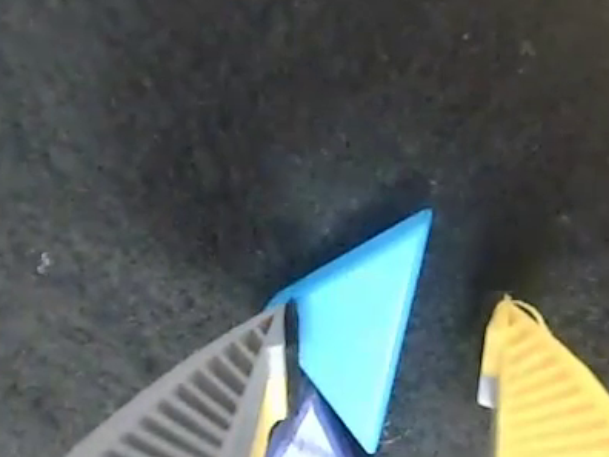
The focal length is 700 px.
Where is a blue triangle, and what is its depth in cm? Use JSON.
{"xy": [354, 323], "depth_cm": 11.3}
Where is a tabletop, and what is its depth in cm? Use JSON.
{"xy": [85, 43], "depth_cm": 9.9}
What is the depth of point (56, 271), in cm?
11.5
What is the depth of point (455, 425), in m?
0.132
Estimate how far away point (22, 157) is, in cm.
10.6
